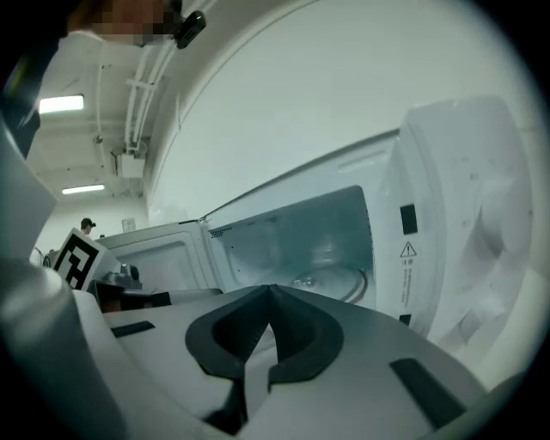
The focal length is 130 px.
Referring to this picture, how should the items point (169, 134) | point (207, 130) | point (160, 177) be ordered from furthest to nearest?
point (160, 177) → point (169, 134) → point (207, 130)

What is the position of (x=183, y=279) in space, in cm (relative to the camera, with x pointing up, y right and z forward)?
(-12.4, -18.9, 22.4)

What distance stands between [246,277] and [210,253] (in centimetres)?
11.2

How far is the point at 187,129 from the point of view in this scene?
2.903 ft

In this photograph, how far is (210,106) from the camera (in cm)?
66.9

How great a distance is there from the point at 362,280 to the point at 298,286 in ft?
0.478

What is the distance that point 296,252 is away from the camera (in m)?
0.410

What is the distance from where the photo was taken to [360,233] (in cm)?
29.4

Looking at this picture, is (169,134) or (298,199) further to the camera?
(169,134)

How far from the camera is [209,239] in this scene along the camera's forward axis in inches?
10.83

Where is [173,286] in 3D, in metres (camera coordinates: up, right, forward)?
(-0.135, -0.206, 0.208)

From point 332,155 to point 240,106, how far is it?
2.339ft

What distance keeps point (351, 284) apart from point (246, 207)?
248mm

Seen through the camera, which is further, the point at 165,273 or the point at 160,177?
the point at 160,177

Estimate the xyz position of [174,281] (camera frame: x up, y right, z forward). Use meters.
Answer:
(-0.125, -0.203, 0.212)

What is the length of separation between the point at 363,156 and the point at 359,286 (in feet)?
0.773

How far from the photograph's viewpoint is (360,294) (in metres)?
0.190

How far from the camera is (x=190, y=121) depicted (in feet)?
2.789

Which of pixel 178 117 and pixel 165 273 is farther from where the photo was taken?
pixel 178 117

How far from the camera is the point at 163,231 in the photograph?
0.214 m

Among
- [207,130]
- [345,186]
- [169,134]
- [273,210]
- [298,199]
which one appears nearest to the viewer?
[345,186]

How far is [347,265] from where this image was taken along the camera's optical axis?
29.4 cm

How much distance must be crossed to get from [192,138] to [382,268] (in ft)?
4.113
